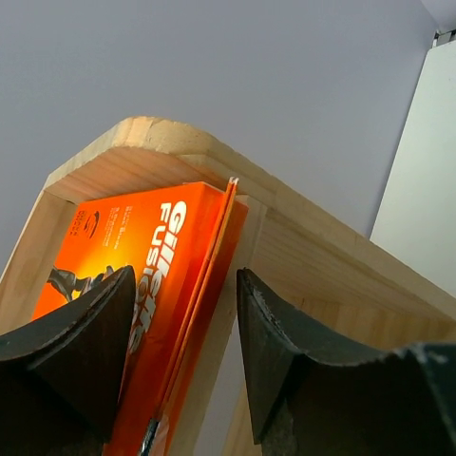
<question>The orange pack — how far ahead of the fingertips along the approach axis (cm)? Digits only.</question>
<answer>1.9</answer>
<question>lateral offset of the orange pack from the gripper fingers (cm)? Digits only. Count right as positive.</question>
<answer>-1.2</answer>
